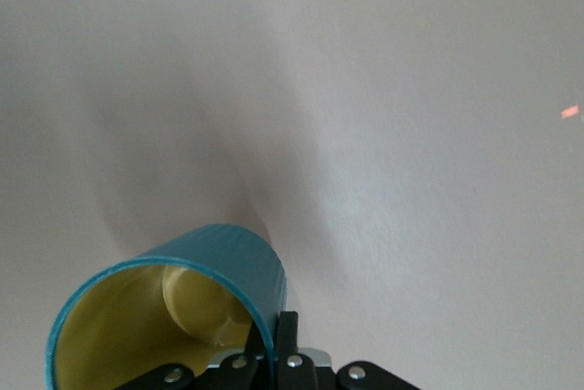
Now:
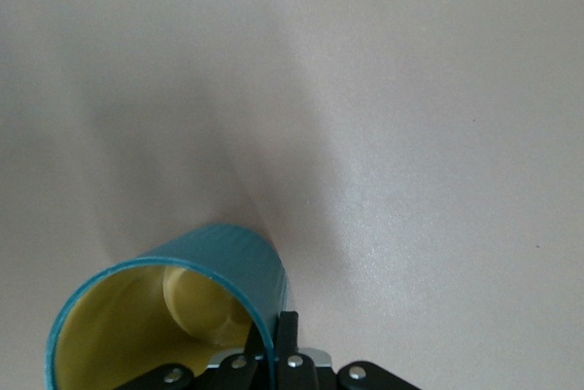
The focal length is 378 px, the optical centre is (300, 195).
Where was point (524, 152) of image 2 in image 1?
[457, 103]
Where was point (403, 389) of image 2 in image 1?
on the gripper
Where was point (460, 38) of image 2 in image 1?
[395, 2]
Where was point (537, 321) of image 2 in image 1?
[474, 256]
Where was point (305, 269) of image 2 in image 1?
[265, 216]
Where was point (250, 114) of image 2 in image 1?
[209, 77]
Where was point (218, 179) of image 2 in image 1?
[182, 137]
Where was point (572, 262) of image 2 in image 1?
[503, 201]
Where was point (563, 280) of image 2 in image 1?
[495, 218]
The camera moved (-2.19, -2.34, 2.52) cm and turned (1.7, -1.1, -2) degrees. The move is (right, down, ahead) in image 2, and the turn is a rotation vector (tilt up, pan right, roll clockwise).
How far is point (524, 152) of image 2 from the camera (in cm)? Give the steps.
In image 1: (457, 103)
Lens distortion: small
Corrected for the turn = (457, 103) rotated by (-1.7, 1.1, 2) degrees = (467, 120)
Shift in x = 467 - 524 = -57 px
Pixels from centre = 467 - 300 = 167 px
Depth = (focal length · move right - pixels from centre · move ahead) / shift = (378 · (-2.19) - 167 · 2.52) / (-57) = (-827.82 - 420.84) / (-57) = -1248.66 / (-57) = 21.9 cm
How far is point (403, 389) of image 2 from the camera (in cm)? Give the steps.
In image 1: it moves with the camera, so can't triangulate
Depth by eye ≈ 10.1 cm
